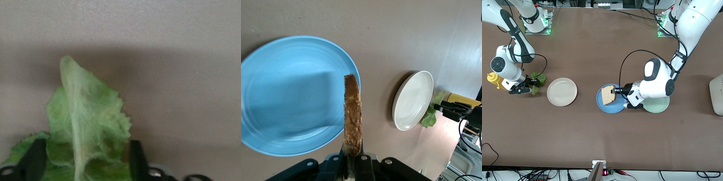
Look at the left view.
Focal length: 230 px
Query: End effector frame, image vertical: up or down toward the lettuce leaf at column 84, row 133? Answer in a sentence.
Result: Move the hand up.
